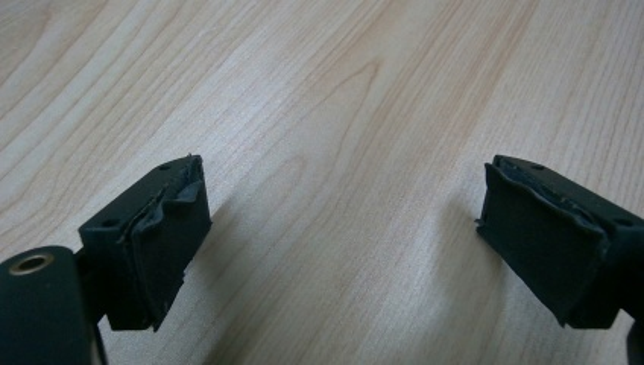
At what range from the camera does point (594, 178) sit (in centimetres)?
10.6

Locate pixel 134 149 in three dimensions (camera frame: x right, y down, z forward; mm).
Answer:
(-63, -11, 109)

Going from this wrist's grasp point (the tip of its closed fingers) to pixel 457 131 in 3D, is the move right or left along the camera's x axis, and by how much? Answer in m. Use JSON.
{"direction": "right", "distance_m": 0.037}

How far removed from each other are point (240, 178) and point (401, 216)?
0.052 metres

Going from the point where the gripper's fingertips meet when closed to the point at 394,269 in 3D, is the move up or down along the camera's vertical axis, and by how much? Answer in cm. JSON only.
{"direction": "down", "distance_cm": 2.3}

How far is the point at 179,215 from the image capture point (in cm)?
7.4

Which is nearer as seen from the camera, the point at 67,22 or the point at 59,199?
the point at 59,199

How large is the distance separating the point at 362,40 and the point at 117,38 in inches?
3.81

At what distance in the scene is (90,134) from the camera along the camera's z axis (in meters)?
0.112

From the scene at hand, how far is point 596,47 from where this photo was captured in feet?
0.422

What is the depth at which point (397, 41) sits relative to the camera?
5.10 inches

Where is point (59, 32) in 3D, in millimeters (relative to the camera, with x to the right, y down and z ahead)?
(-105, -60, 131)

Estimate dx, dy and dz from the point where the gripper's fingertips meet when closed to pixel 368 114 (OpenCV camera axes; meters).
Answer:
(0.006, -0.026, 0.004)

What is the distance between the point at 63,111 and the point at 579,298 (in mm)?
158

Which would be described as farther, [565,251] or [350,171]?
[350,171]

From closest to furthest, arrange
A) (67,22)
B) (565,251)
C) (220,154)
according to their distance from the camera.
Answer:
(565,251)
(220,154)
(67,22)

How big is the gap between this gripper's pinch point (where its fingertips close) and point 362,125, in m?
0.022

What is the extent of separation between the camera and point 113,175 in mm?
106

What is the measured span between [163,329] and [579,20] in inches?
7.42

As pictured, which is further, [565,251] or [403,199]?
[403,199]

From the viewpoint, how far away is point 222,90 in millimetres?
120

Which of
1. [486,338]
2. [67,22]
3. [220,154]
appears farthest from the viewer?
[67,22]

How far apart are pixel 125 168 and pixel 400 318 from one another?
3.79 inches

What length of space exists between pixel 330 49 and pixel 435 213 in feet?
0.242

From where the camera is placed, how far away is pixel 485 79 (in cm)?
12.2

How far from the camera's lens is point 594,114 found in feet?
0.380

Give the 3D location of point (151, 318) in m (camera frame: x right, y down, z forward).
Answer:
(-0.033, 0.026, 0.063)
